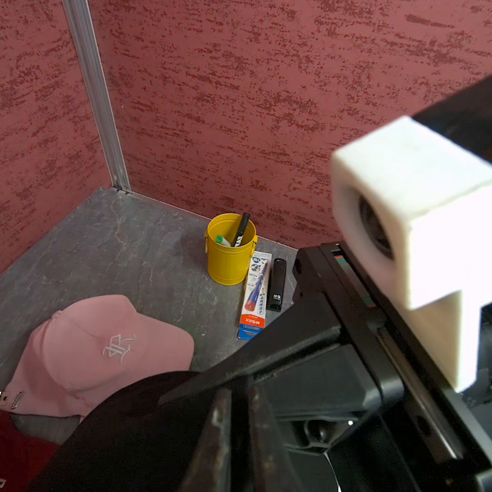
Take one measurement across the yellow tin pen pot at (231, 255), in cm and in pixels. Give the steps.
True span: about 14.1 cm
Edges: (217, 281), (239, 214)
Apparent span = sqrt((239 - 217)^2 + (281 - 214)^2) = 71 px
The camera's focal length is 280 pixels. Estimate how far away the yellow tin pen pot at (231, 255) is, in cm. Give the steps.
Depth = focal length * true span / apparent span = 280 * 14.1 / 71 = 55.6 cm
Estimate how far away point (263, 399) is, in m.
0.085
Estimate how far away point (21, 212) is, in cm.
56.8
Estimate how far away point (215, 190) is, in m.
0.729
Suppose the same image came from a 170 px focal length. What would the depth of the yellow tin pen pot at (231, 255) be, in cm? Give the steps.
Depth = focal length * true span / apparent span = 170 * 14.1 / 71 = 33.8 cm
